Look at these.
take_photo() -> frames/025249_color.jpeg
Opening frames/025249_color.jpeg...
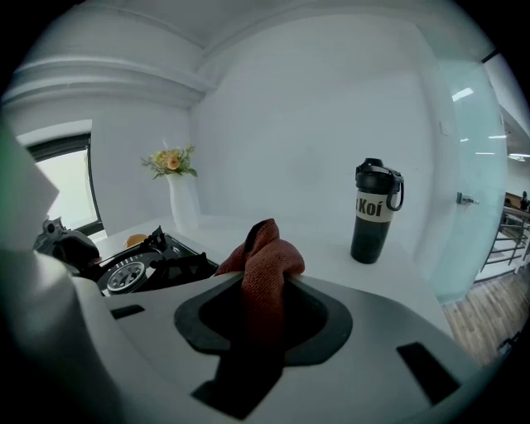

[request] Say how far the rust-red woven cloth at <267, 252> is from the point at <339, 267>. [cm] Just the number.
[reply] 21.8
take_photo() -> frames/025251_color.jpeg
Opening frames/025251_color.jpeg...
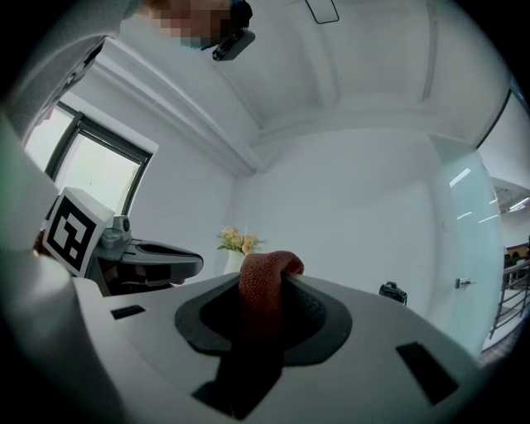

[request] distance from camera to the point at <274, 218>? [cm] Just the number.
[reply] 123.9
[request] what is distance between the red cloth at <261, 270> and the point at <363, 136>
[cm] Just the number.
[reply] 158.5
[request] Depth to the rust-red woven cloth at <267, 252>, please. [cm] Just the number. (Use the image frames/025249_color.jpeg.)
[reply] 10.4
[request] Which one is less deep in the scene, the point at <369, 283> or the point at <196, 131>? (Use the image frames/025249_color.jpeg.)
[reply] point at <369, 283>
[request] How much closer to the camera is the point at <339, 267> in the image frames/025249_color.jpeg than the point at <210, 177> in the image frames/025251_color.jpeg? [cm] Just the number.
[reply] 118.8
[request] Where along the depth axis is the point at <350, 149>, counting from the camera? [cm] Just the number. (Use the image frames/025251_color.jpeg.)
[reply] 102.1
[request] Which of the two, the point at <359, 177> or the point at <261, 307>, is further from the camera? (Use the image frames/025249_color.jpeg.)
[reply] point at <359, 177>
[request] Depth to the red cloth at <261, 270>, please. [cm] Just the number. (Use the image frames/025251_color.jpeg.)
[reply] 9.0
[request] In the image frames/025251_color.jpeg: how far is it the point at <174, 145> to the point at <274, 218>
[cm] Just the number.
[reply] 125.8
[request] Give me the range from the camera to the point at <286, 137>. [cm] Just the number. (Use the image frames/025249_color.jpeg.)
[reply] 77.5
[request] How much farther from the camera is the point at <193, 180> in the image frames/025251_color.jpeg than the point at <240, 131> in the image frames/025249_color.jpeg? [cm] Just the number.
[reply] 31.4
